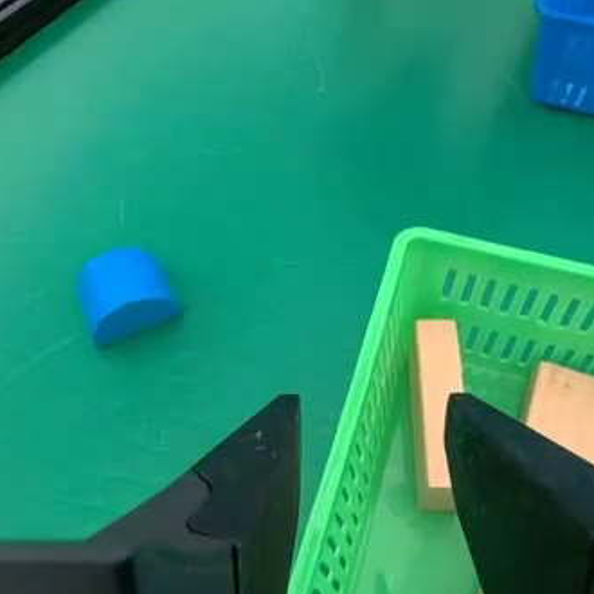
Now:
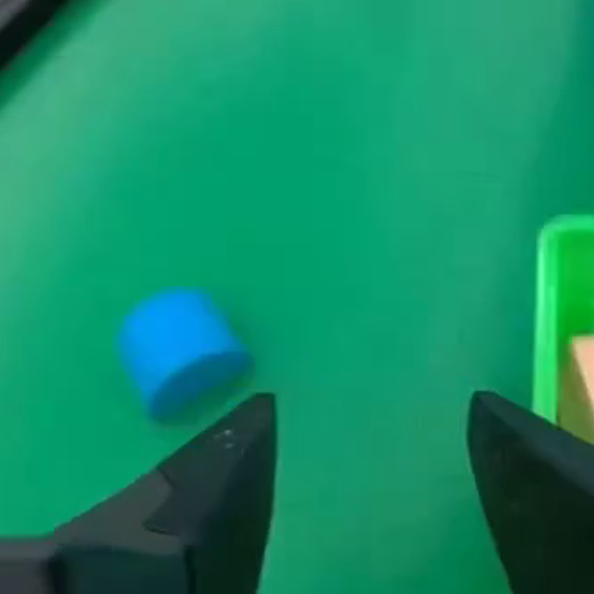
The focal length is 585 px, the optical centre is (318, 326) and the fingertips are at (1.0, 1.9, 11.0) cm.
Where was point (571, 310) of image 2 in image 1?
[417, 299]
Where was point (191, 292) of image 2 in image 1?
[141, 249]
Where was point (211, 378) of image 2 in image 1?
[148, 318]
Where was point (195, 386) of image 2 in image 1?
[134, 323]
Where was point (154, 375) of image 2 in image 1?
[100, 311]
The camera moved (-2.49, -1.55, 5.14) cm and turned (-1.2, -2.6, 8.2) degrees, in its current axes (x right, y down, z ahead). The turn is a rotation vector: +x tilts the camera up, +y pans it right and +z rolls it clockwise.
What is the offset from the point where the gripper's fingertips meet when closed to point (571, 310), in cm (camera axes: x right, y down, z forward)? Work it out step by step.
Match in image 1: (417, 299)
Lens distortion: small
With the camera's turn undone = (417, 299) rotated by (1.2, 2.6, -8.2) degrees = (439, 271)
Disparity in x = 439 − 571 = -132 px
Pixels from centre = 439 − 318 = 121 px
Depth = (focal length × move right − pixels from centre × move ahead) / disparity = (585 × (-2.49) − 121 × 5.14) / (-132) = (-1456.65 − 621.94) / (-132) = -2078.59 / (-132) = 15.7 cm
Right of the camera = (x − centre x) × depth / focal length = (571 − 318) × 15.7 / 585 = 6.8 cm
Down from the camera = (y − centre y) × depth / focal length = (310 − 326) × 15.7 / 585 = -0.4 cm
Offset = (right, down, depth) − fingertips = (6.8, -0.4, 15.7) − (1.0, 1.9, 11.0) = (5.8, -2.3, 4.7) cm
Would closing now pinch that exact spot? no
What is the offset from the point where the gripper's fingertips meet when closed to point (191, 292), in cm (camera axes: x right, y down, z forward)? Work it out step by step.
Match in image 1: (141, 249)
Lens distortion: small
With the camera's turn undone = (141, 249) rotated by (1.2, 2.6, -8.2) degrees = (159, 262)
Disparity in x = 159 − 191 = -32 px
Pixels from centre = 159 − 318 = -159 px
Depth = (focal length × move right − pixels from centre × move ahead) / disparity = (585 × (-2.49) − (-159) × 5.14) / (-32) = (-1456.65 − (-817.26)) / (-32) = -639.39 / (-32) = 20.0 cm
Right of the camera = (x − centre x) × depth / focal length = (191 − 318) × 20.0 / 585 = -4.3 cm
Down from the camera = (y − centre y) × depth / focal length = (292 − 326) × 20.0 / 585 = -1.2 cm
Offset = (right, down, depth) − fingertips = (-4.3, -1.2, 20.0) − (1.0, 1.9, 11.0) = (-5.3, -3.1, 9.0) cm
Would closing now pinch that exact spot? no
